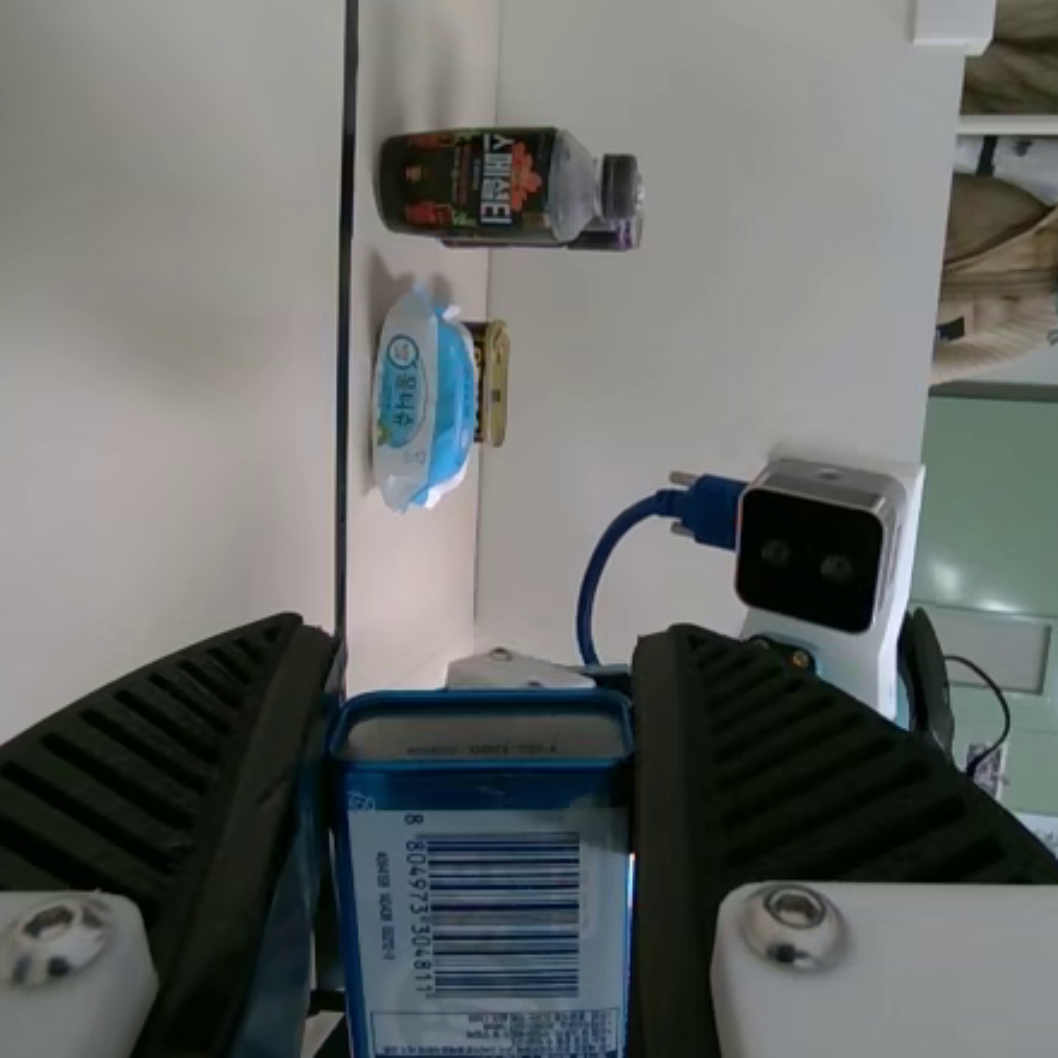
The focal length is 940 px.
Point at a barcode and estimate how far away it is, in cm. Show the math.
Pixel: (506, 888)
Edges: (434, 914), (580, 914)
Size in pixels = 580 - 434 = 146 px
Real size: about 1.7 cm
Depth = focal length * real size / size in pixels = 940 * 1.7 / 146 = 10.9 cm
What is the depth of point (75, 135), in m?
0.348
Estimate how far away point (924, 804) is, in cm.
8.5
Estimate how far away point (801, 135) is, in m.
0.775
